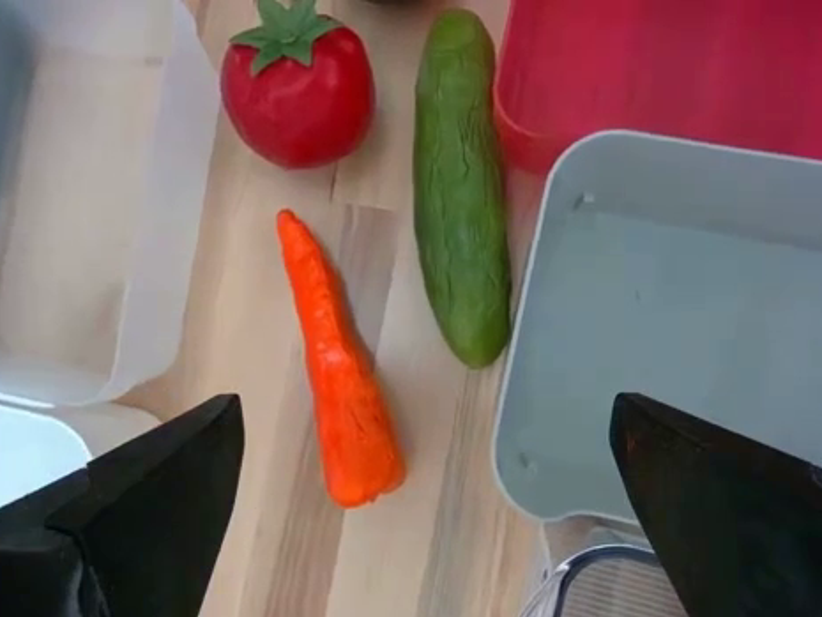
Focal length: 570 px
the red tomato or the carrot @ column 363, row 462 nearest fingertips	The carrot.
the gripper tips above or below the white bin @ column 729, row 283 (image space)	Below.
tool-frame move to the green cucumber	Right 25 mm, then up 34 mm, then forward 155 mm.
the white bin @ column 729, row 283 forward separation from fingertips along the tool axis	158 mm.
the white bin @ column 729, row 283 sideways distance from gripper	Right 153 mm.
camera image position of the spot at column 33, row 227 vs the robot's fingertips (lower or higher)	Higher.
